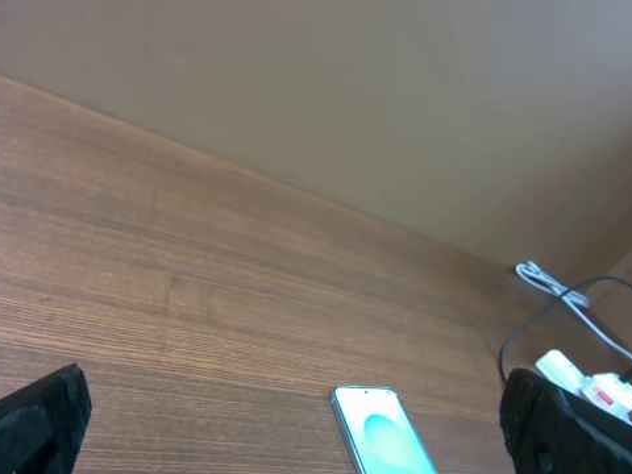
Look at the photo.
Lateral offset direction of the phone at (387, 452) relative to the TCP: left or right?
right
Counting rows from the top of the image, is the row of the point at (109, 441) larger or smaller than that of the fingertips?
larger
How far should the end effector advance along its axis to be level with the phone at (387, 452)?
14.7 centimetres
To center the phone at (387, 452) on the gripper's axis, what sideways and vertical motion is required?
6.5 centimetres to the right, then 21.5 centimetres down
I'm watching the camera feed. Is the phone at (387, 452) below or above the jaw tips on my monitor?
below
